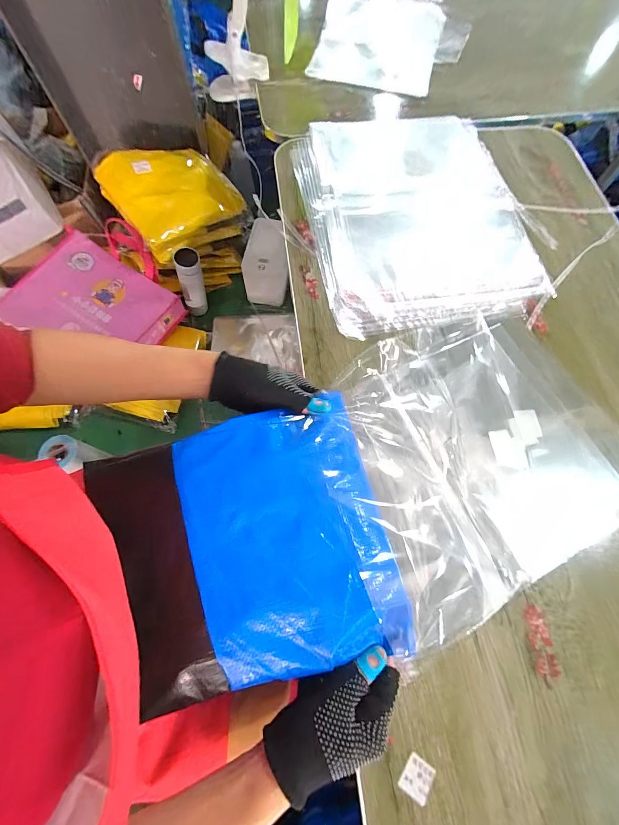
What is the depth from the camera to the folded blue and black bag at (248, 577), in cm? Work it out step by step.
Edges: (126, 591), (382, 526)
Physical span across the line of sight ≈ 24.3 cm
Span in the image = sqrt((382 - 126)^2 + (591 - 526)^2) = 264 px
Focal length ≈ 330 px
Depth = focal length * physical span / span in the image = 330 * 24.3 / 264 = 30.4 cm
